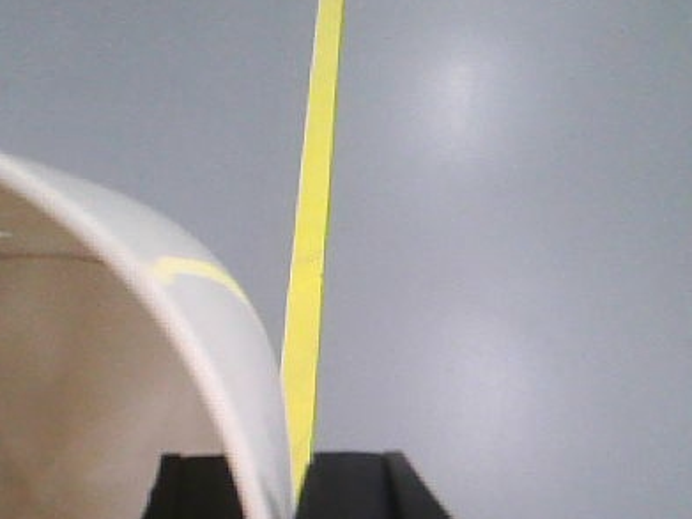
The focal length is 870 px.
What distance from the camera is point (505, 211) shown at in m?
1.542

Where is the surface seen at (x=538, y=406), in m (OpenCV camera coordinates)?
(0.278, 0.213, 1.284)

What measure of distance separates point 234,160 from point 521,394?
0.653 m

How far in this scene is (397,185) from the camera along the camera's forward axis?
1.568 meters

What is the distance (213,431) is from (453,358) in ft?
3.823

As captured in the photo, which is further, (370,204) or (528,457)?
(370,204)

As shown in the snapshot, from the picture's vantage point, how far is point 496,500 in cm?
117.9

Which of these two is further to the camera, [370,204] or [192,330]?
[370,204]

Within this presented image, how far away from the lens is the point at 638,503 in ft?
3.904

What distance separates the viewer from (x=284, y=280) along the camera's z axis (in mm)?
1390

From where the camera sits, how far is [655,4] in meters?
2.016

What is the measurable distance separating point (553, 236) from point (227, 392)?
4.770 feet

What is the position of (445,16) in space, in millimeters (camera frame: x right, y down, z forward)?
(213, -529, 1931)

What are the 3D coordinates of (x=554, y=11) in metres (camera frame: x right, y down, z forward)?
(0.455, -0.545, 1.970)

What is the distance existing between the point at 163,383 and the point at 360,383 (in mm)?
1103

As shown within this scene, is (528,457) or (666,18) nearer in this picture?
(528,457)

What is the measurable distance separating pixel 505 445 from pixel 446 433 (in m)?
0.081

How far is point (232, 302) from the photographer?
0.150m

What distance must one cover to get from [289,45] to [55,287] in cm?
168.9

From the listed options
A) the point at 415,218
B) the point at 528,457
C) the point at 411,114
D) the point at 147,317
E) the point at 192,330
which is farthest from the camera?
the point at 411,114

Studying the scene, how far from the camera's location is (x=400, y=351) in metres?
1.325

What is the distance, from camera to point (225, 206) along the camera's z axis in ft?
4.888

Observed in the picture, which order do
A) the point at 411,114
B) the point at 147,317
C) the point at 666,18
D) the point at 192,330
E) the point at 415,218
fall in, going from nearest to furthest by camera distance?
the point at 192,330 → the point at 147,317 → the point at 415,218 → the point at 411,114 → the point at 666,18
